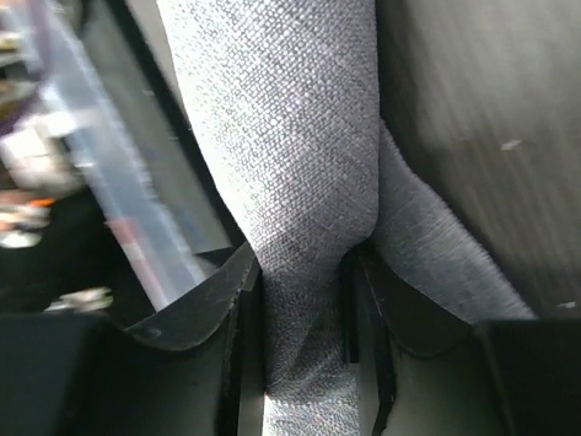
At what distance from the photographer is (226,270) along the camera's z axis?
11.1 centimetres

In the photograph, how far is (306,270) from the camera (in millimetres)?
107

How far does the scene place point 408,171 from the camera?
0.11 m

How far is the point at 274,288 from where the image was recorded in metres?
0.11

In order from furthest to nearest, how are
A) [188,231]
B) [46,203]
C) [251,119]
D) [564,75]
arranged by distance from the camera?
1. [46,203]
2. [188,231]
3. [251,119]
4. [564,75]

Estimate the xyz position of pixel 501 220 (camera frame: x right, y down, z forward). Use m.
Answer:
(0.045, 0.001, 0.099)

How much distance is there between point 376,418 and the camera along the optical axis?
0.265 ft

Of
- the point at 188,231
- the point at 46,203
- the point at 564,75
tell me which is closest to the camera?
the point at 564,75

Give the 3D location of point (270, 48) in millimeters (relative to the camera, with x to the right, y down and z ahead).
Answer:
(-4, -32, 89)

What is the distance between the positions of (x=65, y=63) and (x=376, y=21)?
1.327ft

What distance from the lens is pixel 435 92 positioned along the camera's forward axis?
0.10 m

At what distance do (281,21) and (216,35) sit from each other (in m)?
0.01

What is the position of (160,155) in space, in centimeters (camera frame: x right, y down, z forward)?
(-8.4, -4.1, 31.4)

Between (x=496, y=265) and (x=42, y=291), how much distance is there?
3.173ft

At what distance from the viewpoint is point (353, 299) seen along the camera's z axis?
4.58 inches

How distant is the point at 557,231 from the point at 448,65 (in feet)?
0.12

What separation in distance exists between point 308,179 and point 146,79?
0.20 m

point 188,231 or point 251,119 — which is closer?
point 251,119

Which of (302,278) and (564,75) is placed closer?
(564,75)

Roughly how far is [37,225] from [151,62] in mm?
789

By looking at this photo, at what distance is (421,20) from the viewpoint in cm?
9.0

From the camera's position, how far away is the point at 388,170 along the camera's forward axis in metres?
0.11

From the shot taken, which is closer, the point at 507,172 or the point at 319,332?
the point at 507,172
